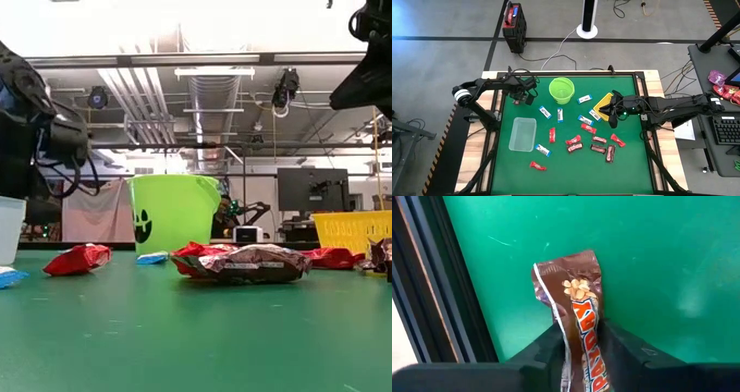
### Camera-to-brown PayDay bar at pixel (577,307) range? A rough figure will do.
9 cm.

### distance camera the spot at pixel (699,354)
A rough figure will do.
10 cm.

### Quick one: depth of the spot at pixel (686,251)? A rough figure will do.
9 cm.

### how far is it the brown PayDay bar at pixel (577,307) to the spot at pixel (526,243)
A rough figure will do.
6 cm.

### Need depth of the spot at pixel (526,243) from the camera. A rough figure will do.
12 cm.

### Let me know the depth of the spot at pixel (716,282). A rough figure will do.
9 cm.

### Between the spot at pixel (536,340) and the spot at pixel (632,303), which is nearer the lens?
The spot at pixel (536,340).

